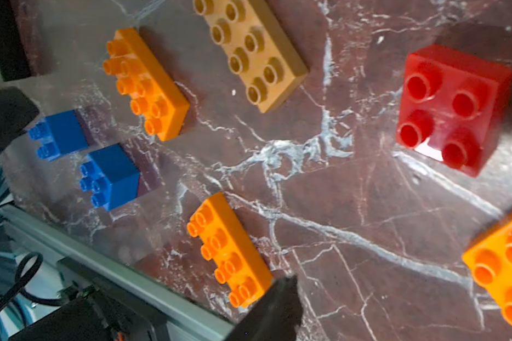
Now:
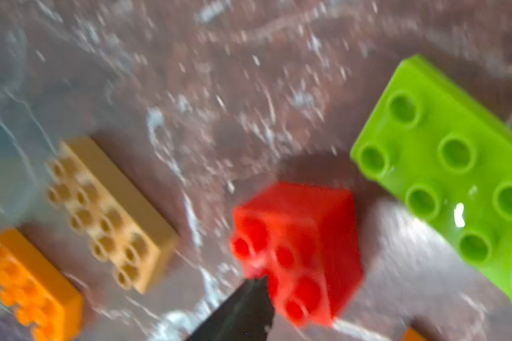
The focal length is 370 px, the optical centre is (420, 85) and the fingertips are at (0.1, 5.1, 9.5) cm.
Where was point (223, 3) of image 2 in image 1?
out of view
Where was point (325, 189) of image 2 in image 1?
[490, 62]
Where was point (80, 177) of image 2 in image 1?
out of view
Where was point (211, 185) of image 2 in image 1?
[359, 32]
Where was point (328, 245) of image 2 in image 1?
[494, 109]
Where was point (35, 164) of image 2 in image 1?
out of view
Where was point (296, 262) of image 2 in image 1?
[474, 113]
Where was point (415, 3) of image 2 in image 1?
out of view
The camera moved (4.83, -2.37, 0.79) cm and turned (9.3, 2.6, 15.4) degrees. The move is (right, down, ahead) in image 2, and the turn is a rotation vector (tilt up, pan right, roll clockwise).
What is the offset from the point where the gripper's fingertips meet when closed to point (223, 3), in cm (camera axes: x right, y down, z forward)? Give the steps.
Same point in image 1: out of view, so can't triangulate
Depth ≈ 12.2 cm
Right of the camera ≈ -6.5 cm
Down from the camera ≈ -2.5 cm
From the fingertips = (right, down, depth) - fingertips = (-6.5, -2.5, 12.2) - (0.1, 5.1, 9.5) = (-6.6, -7.6, 2.7) cm
Between the fingers? no
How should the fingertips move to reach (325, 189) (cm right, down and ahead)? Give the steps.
Same point in image 1: (490, 62)
Lens distortion: small
Without the rotation = (490, 62) rotated by (-9.3, -2.6, -15.4) degrees = (472, 106)
Disparity in x = 472 - 325 = 147 px
Pixels from centre = 472 - 420 = 52 px
Depth = (focal length × move right - pixels from centre × move ahead) / disparity = (370 × 4.83 - 52 × 0.79) / 147 = (1787.1 - 41.08) / 147 = 1746.02 / 147 = 11.9 cm
Right of the camera ≈ -3.0 cm
Down from the camera ≈ 3.1 cm
From the fingertips = (right, down, depth) - fingertips = (-3.0, 3.1, 11.9) - (0.1, 5.1, 9.5) = (-3.1, -2.0, 2.4) cm
Between the fingers? no
